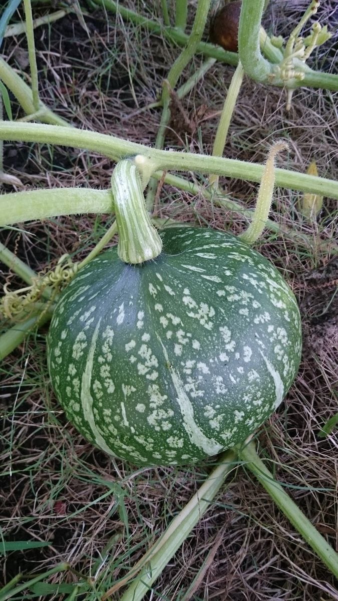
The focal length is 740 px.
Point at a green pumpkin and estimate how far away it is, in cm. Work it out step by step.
Location: (174, 348)
Endpoints: (58, 397), (295, 300)
Apparent size = √((295 − 58)² + (397 − 300)²) = 256 px
True size ≈ 17.6 cm
Depth = focal length × true size / apparent size = 740 × 17.6 / 256 = 50.9 cm
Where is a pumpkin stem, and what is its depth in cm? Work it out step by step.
Location: (133, 216)
Endpoints: (122, 160), (141, 262)
Apparent size = √((141 − 122)² + (262 − 160)²) = 104 px
True size ≈ 6.9 cm
Depth = focal length × true size / apparent size = 740 × 6.9 / 104 = 49.1 cm
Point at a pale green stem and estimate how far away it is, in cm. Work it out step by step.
Location: (227, 116)
Endpoints: (210, 183), (240, 61)
Apparent size = √((240 − 210)² + (183 − 61)²) = 126 px
True size ≈ 10.6 cm
Depth = focal length × true size / apparent size = 740 × 10.6 / 126 = 62.3 cm
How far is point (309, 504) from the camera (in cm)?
62.1
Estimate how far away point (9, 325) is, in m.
0.655
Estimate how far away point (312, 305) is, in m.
0.634
